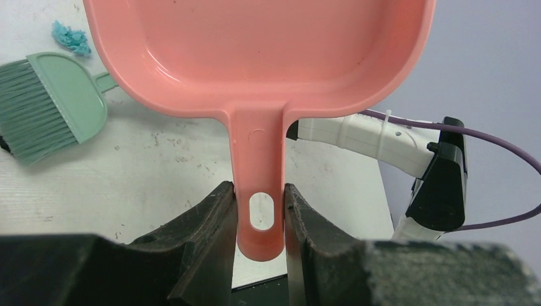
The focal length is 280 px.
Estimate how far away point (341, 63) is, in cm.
13.4
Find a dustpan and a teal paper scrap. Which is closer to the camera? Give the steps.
Dustpan: at (255, 51), depth ≈ 13.8 cm
Teal paper scrap: at (70, 38), depth ≈ 41.0 cm
Comparison: 13.8 < 41.0
Answer: dustpan
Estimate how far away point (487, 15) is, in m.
0.702
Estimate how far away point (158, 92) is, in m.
0.132
